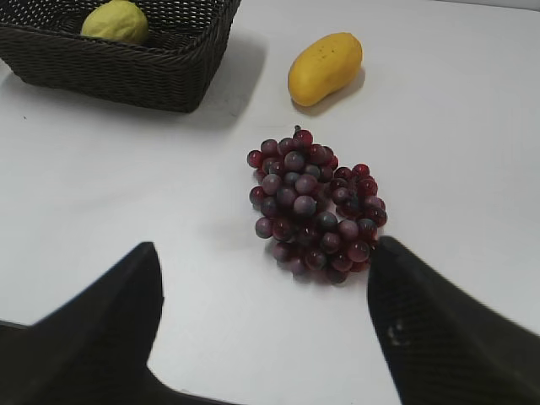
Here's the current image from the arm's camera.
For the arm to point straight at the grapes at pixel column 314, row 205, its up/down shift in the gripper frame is 7.7 cm down.
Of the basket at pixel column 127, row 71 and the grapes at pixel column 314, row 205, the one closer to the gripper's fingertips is the grapes.
